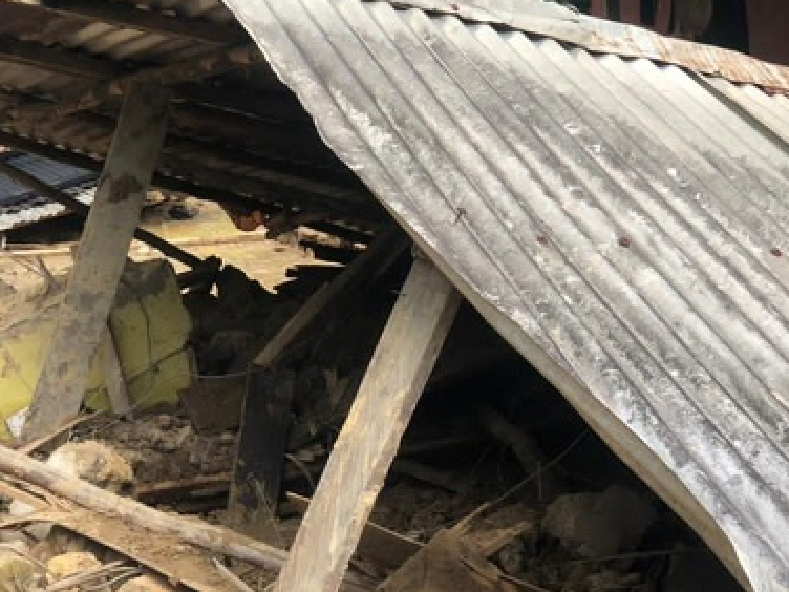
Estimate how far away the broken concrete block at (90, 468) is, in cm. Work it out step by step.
Opposite edges: (53, 450), (134, 483)
Actual span ≈ 36.2 cm
Span in pixels = sqrt((134 - 53)^2 + (483 - 450)^2) = 87 px
Focal length ≈ 1220 px
Distance from the camera = focal length * actual span / span in pixels = 1220 * 36.2 / 87 = 507.6 cm
